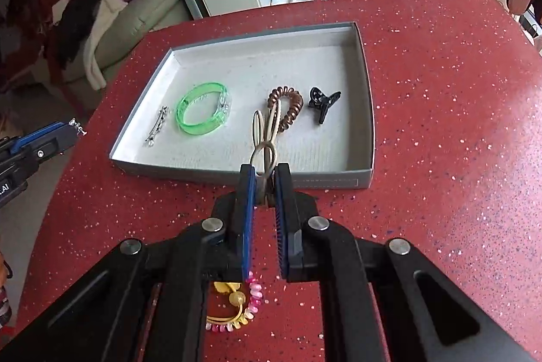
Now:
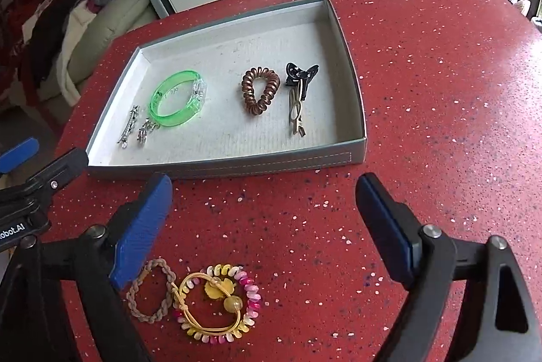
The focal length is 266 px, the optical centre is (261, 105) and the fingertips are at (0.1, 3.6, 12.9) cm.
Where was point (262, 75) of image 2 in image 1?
[287, 94]
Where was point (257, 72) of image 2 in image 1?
[283, 91]
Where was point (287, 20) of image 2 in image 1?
[315, 40]
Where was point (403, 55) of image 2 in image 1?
[420, 88]
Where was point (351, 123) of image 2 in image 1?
[362, 150]
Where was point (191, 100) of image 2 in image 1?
[217, 112]
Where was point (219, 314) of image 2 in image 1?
[223, 306]
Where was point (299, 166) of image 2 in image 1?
[311, 185]
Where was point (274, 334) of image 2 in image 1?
[269, 329]
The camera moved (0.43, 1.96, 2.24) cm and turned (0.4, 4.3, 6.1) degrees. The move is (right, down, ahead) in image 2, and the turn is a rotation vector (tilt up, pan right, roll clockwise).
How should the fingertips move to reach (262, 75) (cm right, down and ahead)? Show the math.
Match in image 1: (287, 94)
Lens distortion: small
With the camera's turn undone = (287, 94) rotated by (-0.4, -4.3, -6.1) degrees = (266, 94)
Disparity in y = 94 - 75 = 19 px
Pixels from centre = 94 - 105 = -11 px
Depth = (focal length · move down - pixels from centre · move ahead) / disparity = (266 · 1.96 - (-11) · 2.24) / 19 = (521.36 - (-24.64)) / 19 = 546 / 19 = 28.7 cm
Right of the camera = (x - centre x) · depth / focal length = (262 - 261) · 28.7 / 266 = 0.1 cm
Down from the camera = (y - centre y) · depth / focal length = (75 - 105) · 28.7 / 266 = -3.2 cm
From the fingertips = (right, down, depth) - fingertips = (0.1, -3.2, 28.7) - (0.1, 3.6, 12.9) = (0.0, -6.8, 15.8) cm
Between the fingers? no
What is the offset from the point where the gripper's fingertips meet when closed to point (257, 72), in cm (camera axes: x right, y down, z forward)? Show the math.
Match in image 1: (283, 91)
Lens distortion: small
With the camera's turn undone = (283, 91) rotated by (-0.4, -4.3, -6.1) degrees = (262, 92)
Disparity in y = 92 - 72 = 20 px
Pixels from centre = 92 - 105 = -13 px
Depth = (focal length · move down - pixels from centre · move ahead) / disparity = (266 · 1.96 - (-13) · 2.24) / 20 = (521.36 - (-29.12)) / 20 = 550.48 / 20 = 27.5 cm
Right of the camera = (x - centre x) · depth / focal length = (257 - 261) · 27.5 / 266 = -0.4 cm
Down from the camera = (y - centre y) · depth / focal length = (72 - 105) · 27.5 / 266 = -3.4 cm
From the fingertips = (right, down, depth) - fingertips = (-0.4, -3.4, 27.5) - (0.1, 3.6, 12.9) = (-0.5, -7.0, 14.6) cm
Between the fingers? no
